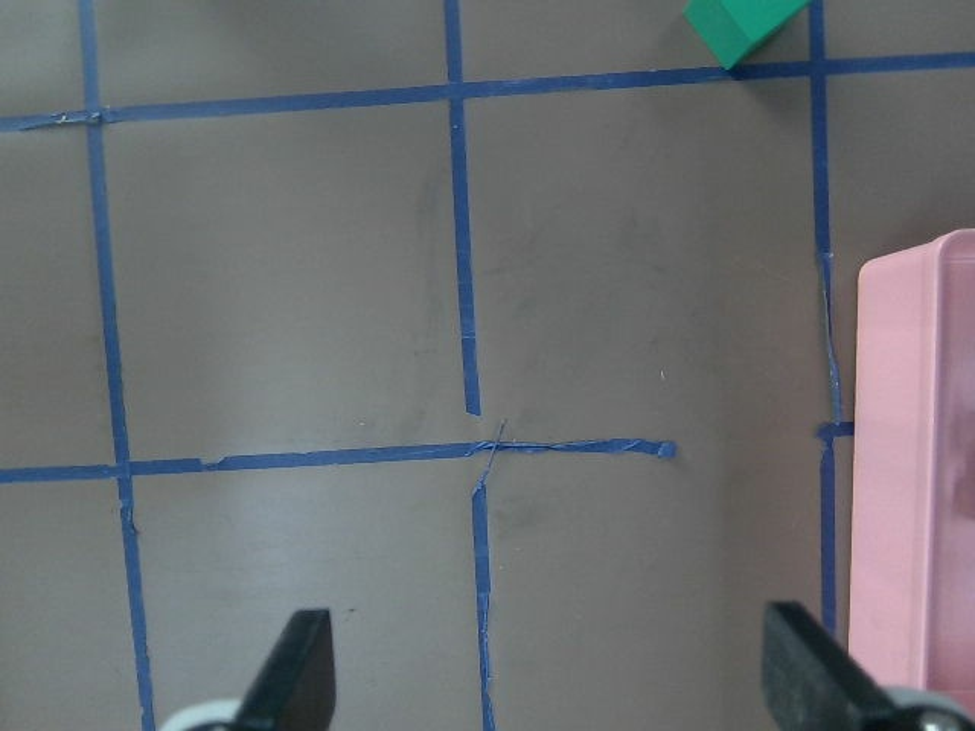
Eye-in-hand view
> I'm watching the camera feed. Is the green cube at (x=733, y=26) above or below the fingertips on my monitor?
above
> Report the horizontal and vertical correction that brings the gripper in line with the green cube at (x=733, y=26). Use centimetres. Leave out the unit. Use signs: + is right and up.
[12.9, 23.1]
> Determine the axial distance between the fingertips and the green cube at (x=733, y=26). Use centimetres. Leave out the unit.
28.3
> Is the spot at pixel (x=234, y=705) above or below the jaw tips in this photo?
below
